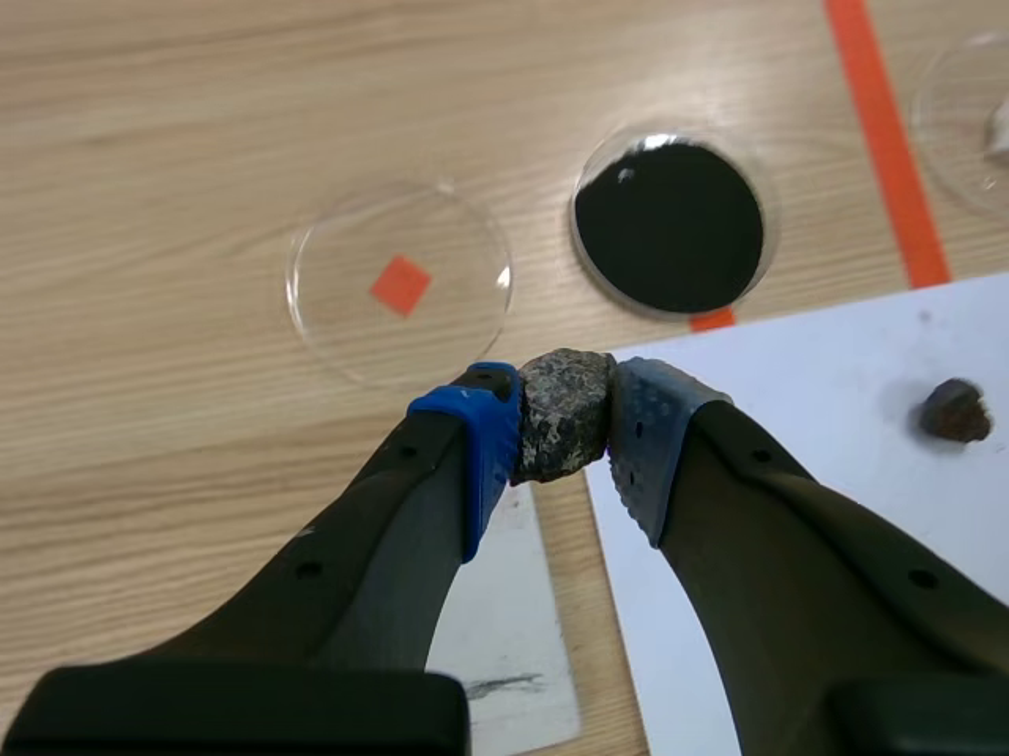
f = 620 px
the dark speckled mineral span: 3 cm.
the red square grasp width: 2 cm.
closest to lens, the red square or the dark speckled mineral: The dark speckled mineral.
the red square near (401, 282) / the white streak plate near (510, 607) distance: 13 cm.
